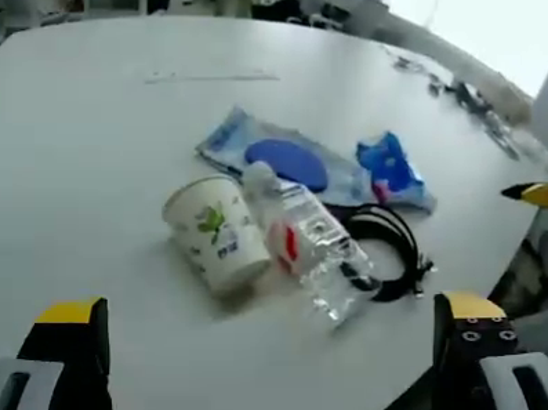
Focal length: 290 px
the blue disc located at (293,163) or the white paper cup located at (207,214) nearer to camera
The white paper cup
